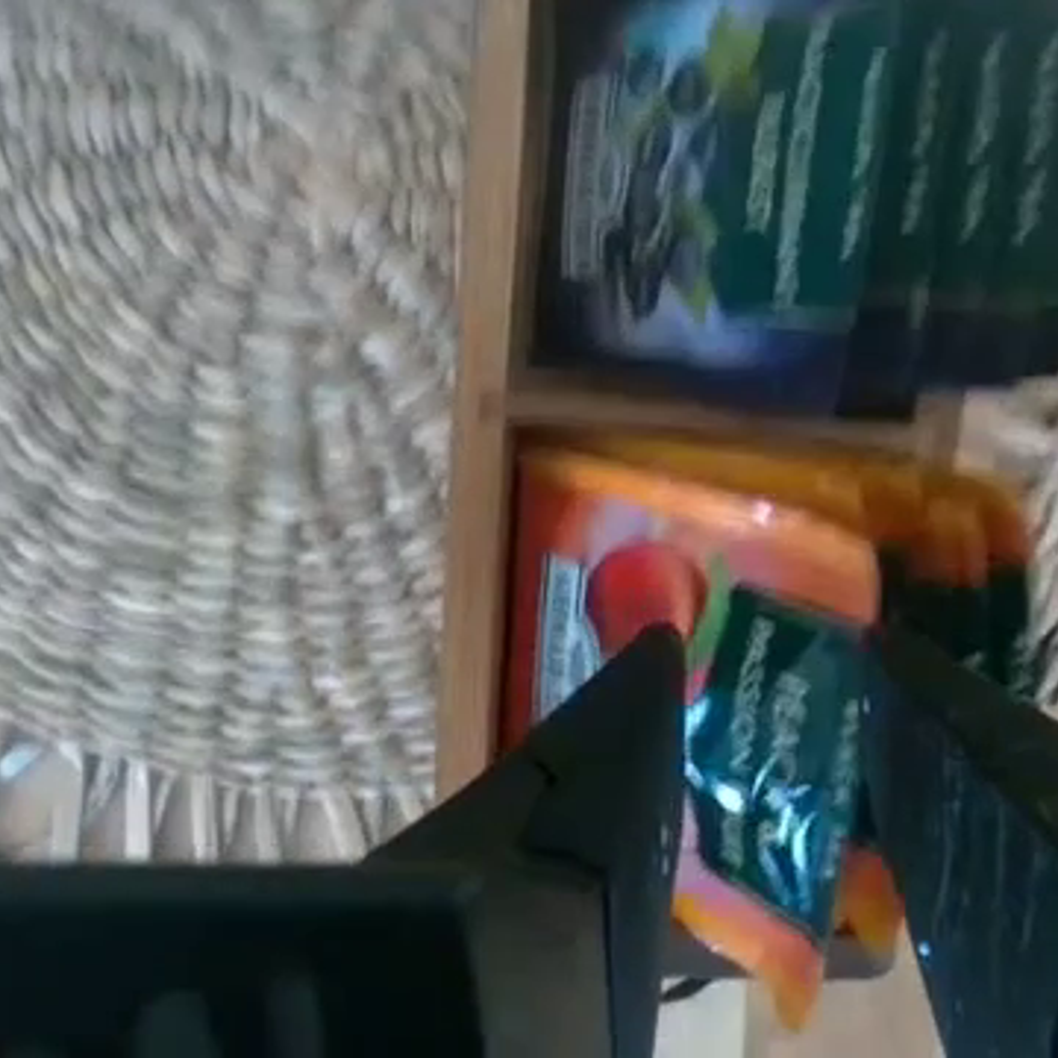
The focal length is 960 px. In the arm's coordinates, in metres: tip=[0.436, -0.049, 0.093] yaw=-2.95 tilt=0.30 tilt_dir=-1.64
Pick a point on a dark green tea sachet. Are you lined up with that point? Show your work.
Dark green tea sachet: pixel (765, 780)
Going straight down, the gripper lands at: (744, 666)
Error right in the image ≈ 0.002 m
Error up in the image ≈ -0.015 m
Image right, in the arm's axes = (cos(yaw), sin(yaw)) = (cos(-2.95), sin(-2.95)) = (-0.982, -0.190)
Image up, in the arm's axes = (-sin(yaw), cos(yaw)) = (0.190, -0.982)
Move = error right × image right + error up × image up = 0.002 × (-0.982, -0.190) + (-0.015) × (0.190, -0.982) = (-0.005, 0.014) m
Target = tip + move = (0.436, -0.049) + (-0.005, 0.014) = (0.431, -0.035) m
Distance to move = √((-0.005)² + 0.014²) = 0.015 m
Lined up (within 0.02 m)? 0.015 < 0.02, so yes
